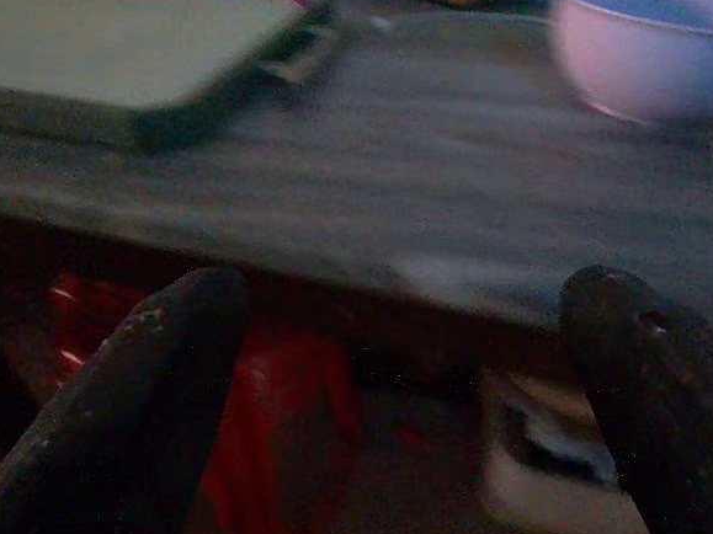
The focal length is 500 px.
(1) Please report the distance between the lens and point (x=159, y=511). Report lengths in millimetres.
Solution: around 66 millimetres
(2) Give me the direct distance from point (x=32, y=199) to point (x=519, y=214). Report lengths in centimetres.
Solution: around 19.8 centimetres
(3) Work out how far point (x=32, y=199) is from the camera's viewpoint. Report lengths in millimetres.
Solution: around 207 millimetres
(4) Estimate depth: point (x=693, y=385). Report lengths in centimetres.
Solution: around 6.1 centimetres
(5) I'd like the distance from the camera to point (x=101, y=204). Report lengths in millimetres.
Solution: around 203 millimetres
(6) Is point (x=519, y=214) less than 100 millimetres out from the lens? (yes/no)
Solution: no
